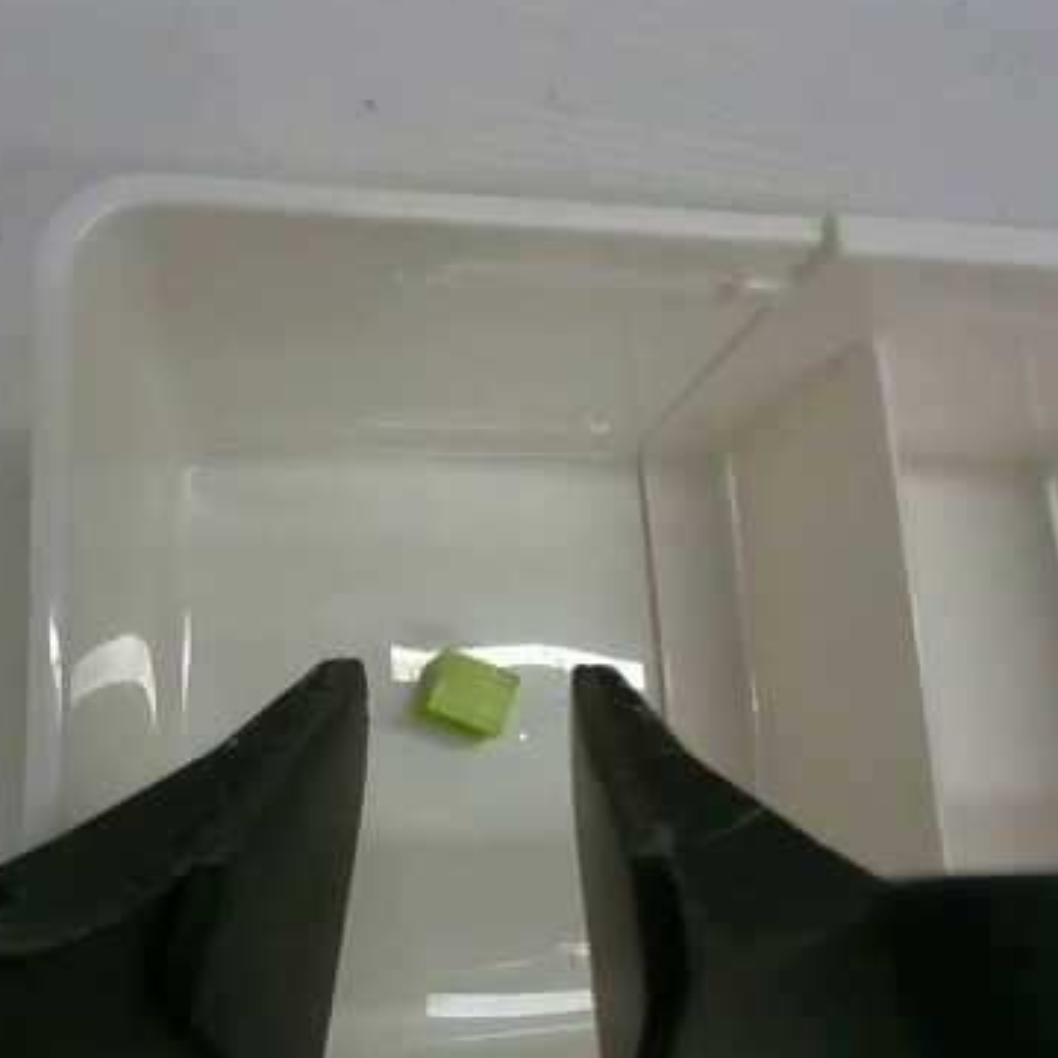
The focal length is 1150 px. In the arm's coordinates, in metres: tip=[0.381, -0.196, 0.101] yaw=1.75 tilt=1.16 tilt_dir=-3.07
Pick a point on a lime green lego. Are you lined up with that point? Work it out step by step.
Lime green lego: at (465, 692)
Going straight down, the gripper lands at: (388, 754)
Offset right in the picture ≈ 0.012 m
Offset up in the picture ≈ 0.012 m
Picture right, in the arm's axes = (cos(yaw), sin(yaw)) = (cos(1.75), sin(1.75)) = (-0.178, 0.984)
Picture up, in the arm's axes = (-sin(yaw), cos(yaw)) = (-0.984, -0.178)
Move = offset right × picture right + offset up × picture up = 0.012 × (-0.178, 0.984) + 0.012 × (-0.984, -0.178) = (-0.014, 0.010) m
New position = tip + move = (0.381, -0.196) + (-0.014, 0.010) = (0.367, -0.186) m
Length of the move = √((-0.014)² + 0.010²) = 0.017 m
Lined up (within 0.02 m)? 0.017 < 0.02, so yes
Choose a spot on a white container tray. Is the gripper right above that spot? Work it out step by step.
White container tray: at (1021, 442)
Going straight down, the gripper lands at: (388, 754)
Offset right in the picture ≈ 0.141 m
Offset up in the picture ≈ 0.073 m
Picture right, in the arm's axes = (cos(yaw), sin(yaw)) = (cos(1.75), sin(1.75)) = (-0.178, 0.984)
Picture up, in the arm's axes = (-sin(yaw), cos(yaw)) = (-0.984, -0.178)
Move = offset right × picture right + offset up × picture up = 0.141 × (-0.178, 0.984) + 0.073 × (-0.984, -0.178) = (-0.097, 0.126) m
New position = tip + move = (0.381, -0.196) + (-0.097, 0.126) = (0.284, -0.070) m
Length of the move = √((-0.097)² + 0.126²) = 0.159 m
Lined up (within 0.02 m)? 0.159 ≥ 0.02, so no
